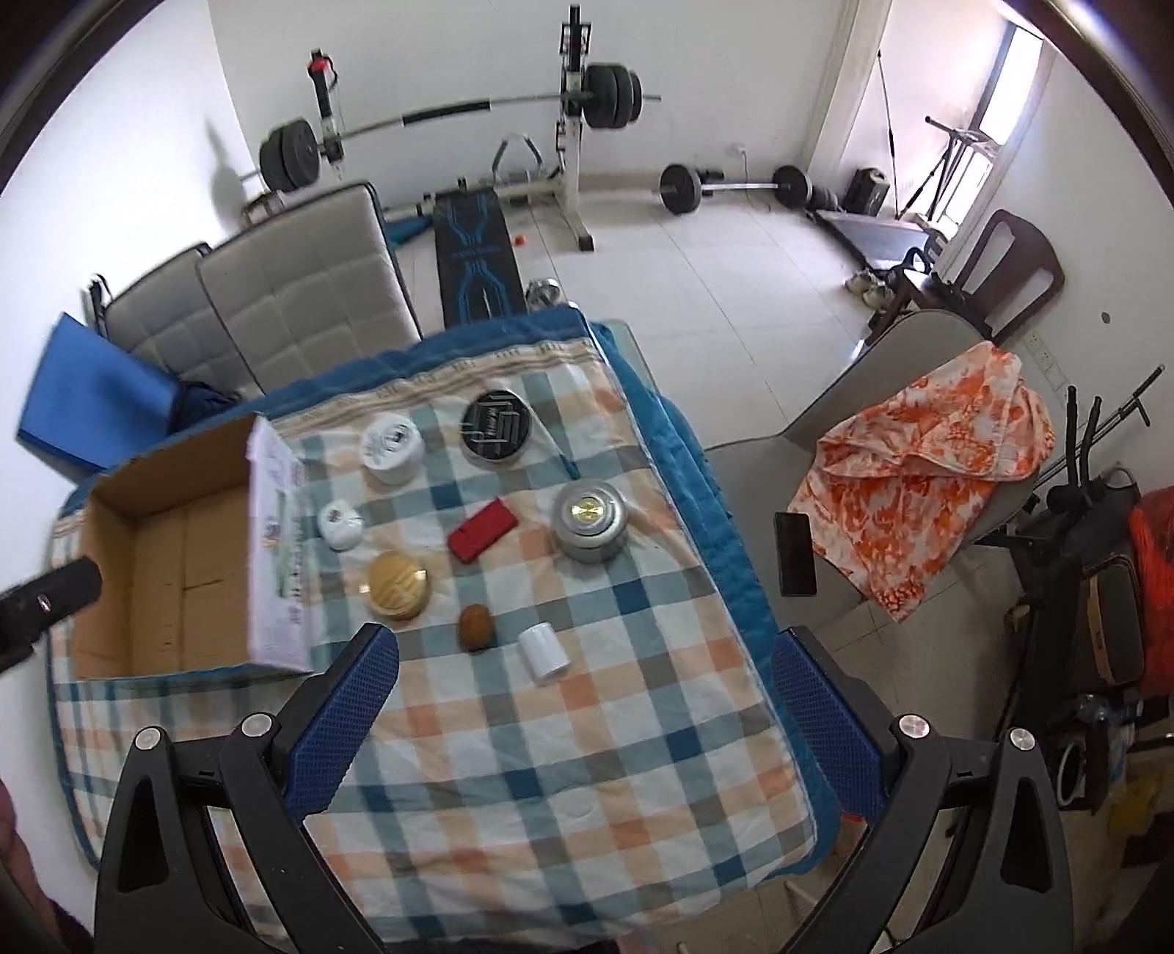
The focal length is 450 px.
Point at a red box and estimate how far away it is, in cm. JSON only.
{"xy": [483, 538], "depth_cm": 41.8}
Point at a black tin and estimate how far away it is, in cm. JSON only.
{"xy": [496, 426], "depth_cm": 44.3}
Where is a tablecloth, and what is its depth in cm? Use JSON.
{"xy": [558, 778], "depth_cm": 33.0}
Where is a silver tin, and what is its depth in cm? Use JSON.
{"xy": [589, 519], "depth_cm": 39.5}
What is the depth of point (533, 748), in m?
0.340
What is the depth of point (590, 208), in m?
1.877
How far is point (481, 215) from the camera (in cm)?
149.2
